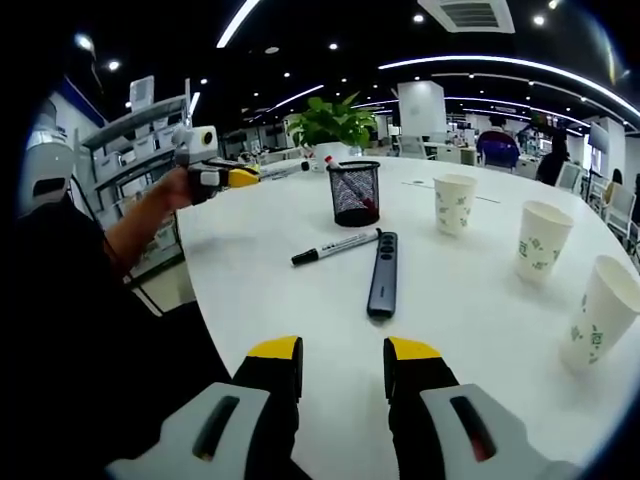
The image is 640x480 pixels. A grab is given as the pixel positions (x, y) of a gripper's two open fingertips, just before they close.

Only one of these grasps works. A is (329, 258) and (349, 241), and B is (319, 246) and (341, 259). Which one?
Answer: B

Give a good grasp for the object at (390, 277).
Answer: [[366, 261], [406, 260]]

